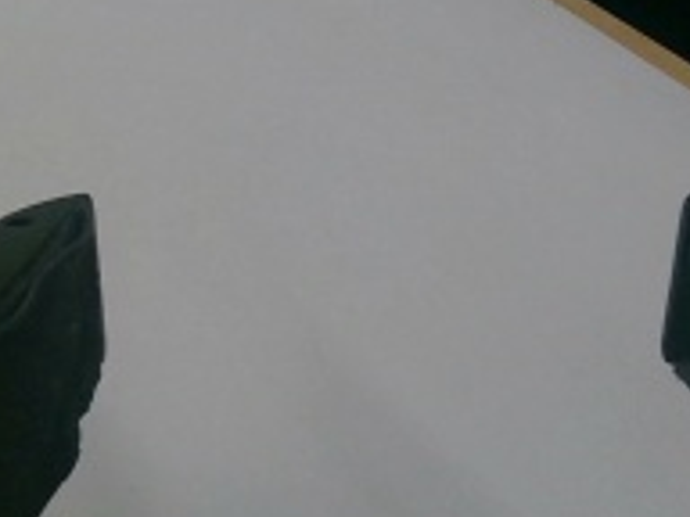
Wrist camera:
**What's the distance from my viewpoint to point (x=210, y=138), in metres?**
Close to 0.255 m.

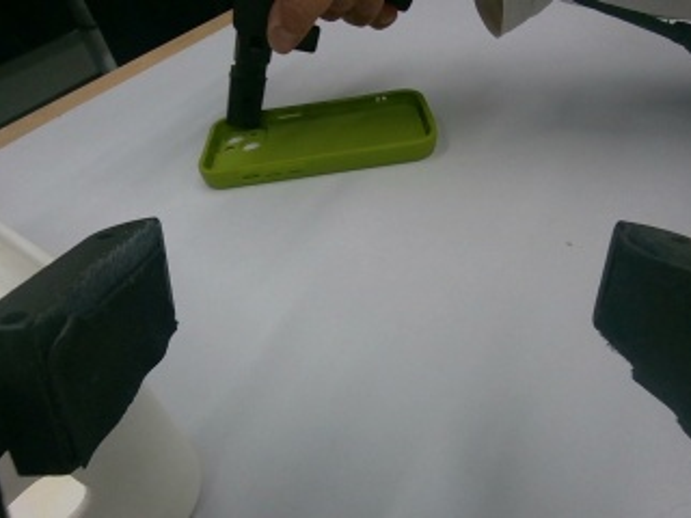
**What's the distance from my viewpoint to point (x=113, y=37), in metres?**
Close to 2.119 m.

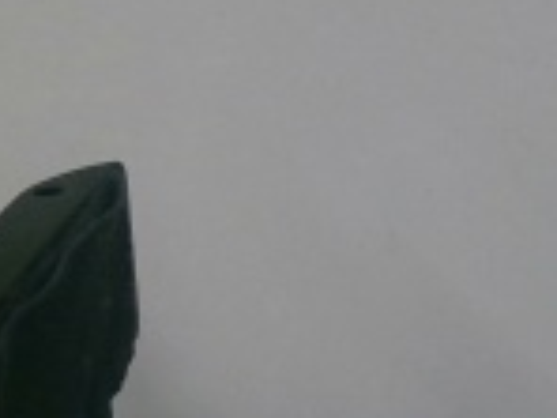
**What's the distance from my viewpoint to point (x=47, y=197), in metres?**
Close to 0.086 m.

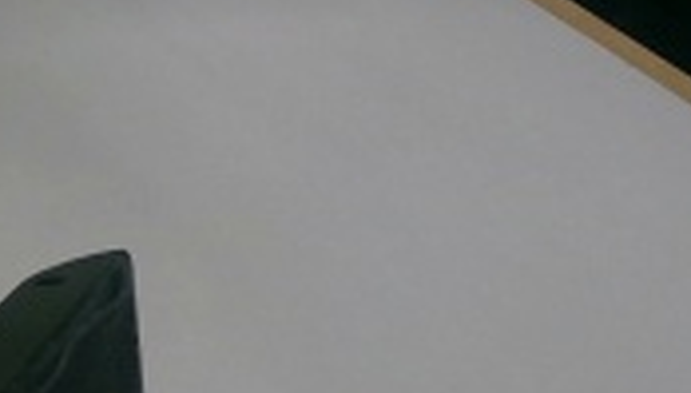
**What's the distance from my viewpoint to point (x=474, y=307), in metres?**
Close to 0.263 m.

